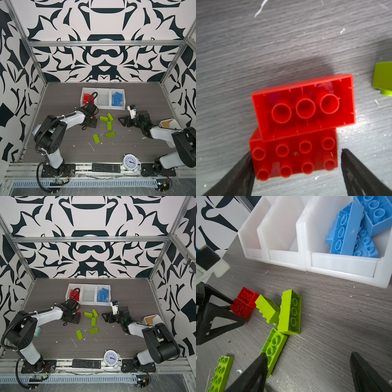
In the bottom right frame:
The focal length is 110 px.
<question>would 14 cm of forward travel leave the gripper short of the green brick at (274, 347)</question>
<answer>No</answer>
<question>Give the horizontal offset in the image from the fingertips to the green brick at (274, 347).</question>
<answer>Left 0.057 m</answer>
